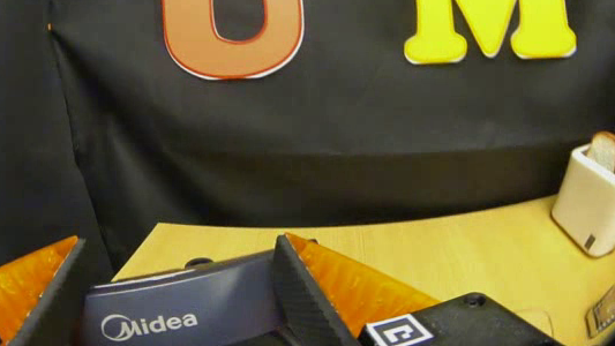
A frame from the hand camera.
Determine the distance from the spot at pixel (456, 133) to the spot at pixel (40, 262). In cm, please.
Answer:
64.6 centimetres
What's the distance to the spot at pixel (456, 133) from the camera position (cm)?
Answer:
62.8 centimetres
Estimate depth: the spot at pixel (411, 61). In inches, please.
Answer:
23.1 inches
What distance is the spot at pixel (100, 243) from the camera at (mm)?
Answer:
863 millimetres
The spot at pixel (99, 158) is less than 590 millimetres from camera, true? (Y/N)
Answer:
N
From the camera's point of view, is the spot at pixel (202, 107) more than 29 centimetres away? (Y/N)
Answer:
Y
